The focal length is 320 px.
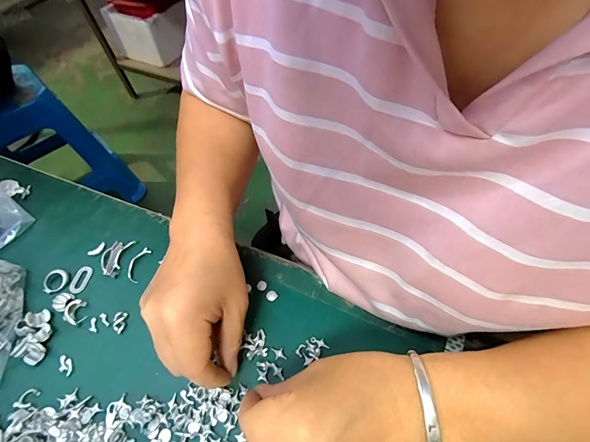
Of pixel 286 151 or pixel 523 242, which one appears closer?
pixel 523 242

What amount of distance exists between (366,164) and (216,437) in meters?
0.219

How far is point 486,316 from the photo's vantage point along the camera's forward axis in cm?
19.2

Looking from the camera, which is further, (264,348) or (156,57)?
(156,57)

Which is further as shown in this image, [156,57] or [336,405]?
[156,57]

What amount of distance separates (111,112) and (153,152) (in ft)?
1.318

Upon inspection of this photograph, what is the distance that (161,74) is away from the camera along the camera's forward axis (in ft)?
4.696

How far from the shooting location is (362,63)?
0.161 metres

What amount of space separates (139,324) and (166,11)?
4.363ft

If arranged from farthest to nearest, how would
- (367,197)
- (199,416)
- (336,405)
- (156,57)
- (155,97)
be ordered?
(155,97) > (156,57) > (199,416) > (367,197) > (336,405)

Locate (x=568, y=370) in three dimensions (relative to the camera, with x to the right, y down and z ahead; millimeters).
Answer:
(141, 77, 164)

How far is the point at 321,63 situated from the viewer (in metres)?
0.175

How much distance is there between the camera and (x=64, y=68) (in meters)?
1.519

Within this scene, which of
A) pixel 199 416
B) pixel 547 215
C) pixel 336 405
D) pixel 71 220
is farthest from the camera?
pixel 71 220

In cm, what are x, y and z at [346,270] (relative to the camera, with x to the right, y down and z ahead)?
(4.1, 3.9, 25.0)

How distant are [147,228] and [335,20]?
10.74 inches

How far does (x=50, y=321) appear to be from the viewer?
28.6 centimetres

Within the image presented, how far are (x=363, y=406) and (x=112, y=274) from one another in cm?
25.9

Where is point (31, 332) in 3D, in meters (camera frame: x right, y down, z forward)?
(-0.230, 0.098, 0.278)

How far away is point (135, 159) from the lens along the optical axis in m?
1.250

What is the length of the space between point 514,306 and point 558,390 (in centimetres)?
4.3

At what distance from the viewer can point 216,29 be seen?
20.7 centimetres

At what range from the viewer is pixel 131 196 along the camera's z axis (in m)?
1.222
